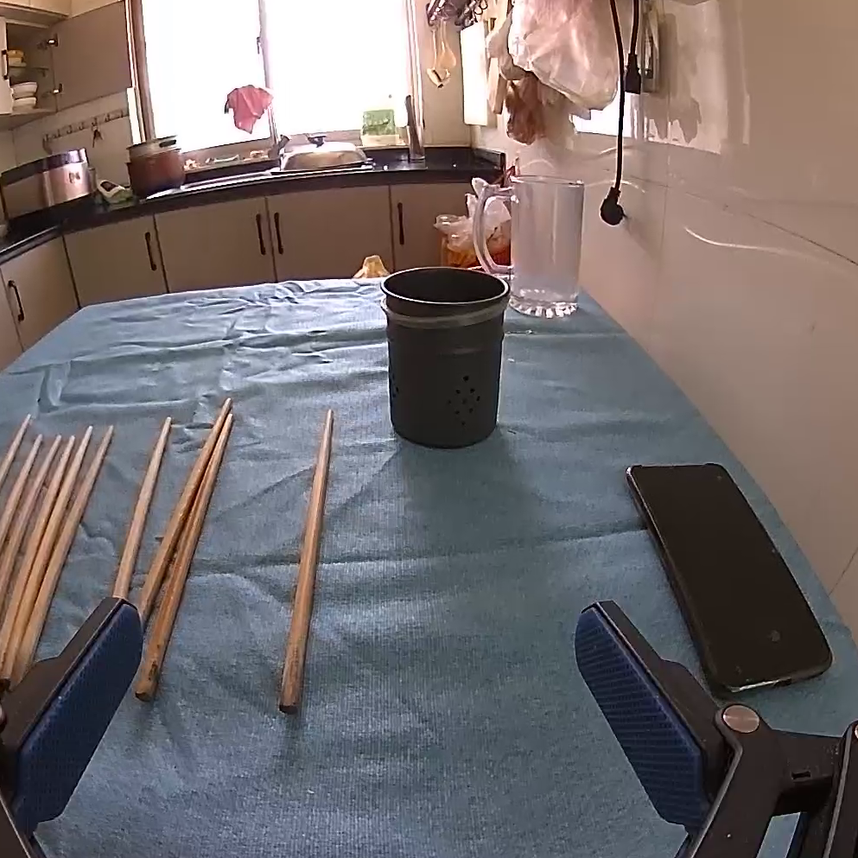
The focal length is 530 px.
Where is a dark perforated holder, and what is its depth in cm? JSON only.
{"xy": [445, 371], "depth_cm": 31.3}
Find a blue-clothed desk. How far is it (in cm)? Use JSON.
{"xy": [454, 759], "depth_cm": 17.2}
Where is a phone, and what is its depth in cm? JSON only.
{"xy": [726, 570], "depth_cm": 22.1}
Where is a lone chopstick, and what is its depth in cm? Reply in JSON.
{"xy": [307, 554], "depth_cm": 26.4}
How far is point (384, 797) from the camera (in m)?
0.161
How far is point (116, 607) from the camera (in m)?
0.100
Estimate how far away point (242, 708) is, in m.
0.196
